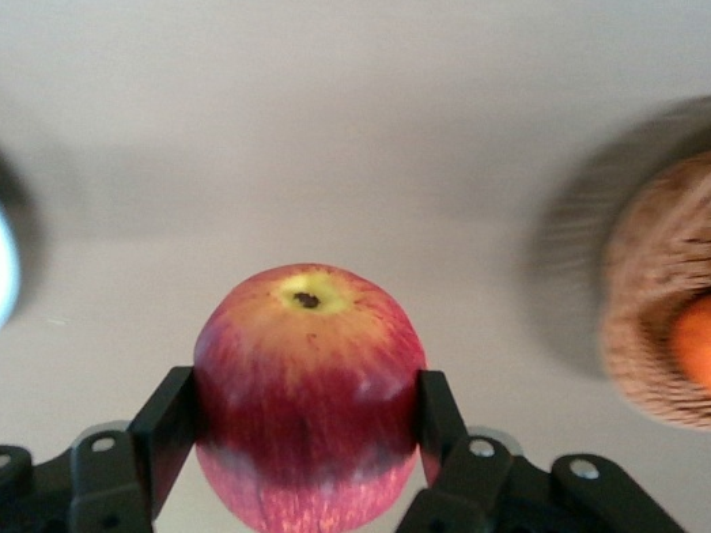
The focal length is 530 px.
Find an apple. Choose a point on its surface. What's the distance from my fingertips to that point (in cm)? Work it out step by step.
Where the fingertips would meet: pixel (307, 411), depth ~ 16.4 cm
Apple: pixel (310, 394), depth ~ 12.4 cm
Forward = object depth - fingertip depth = 12.4 - 16.4 = -4.0 cm
Right of the fingertips ~ 0.3 cm
Down from the fingertips ~ -1.9 cm
Total distance = sqrt(forward**2 + right**2 + down**2) = sqrt((-4.0)**2 + 0.3**2 + (-1.9)**2) = 4.4 cm
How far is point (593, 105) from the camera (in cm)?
32.8
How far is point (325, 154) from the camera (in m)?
0.339
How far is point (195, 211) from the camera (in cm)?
35.4
